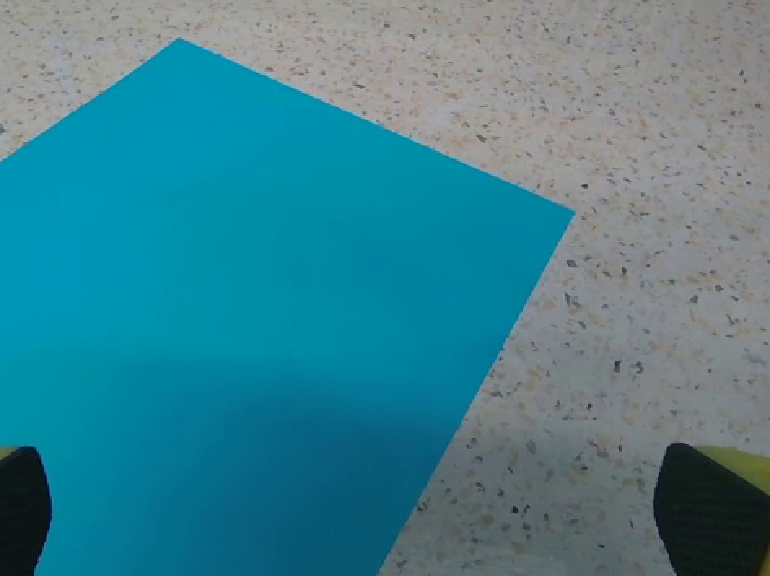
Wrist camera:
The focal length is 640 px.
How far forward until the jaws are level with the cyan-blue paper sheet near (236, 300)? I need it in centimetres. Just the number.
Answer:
10.7
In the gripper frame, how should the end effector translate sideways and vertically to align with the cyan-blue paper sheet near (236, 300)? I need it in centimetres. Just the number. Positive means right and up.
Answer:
-3.6, -3.5
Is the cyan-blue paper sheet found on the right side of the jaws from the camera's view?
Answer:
No
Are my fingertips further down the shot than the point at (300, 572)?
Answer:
No
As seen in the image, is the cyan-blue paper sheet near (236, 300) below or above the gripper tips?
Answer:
Above
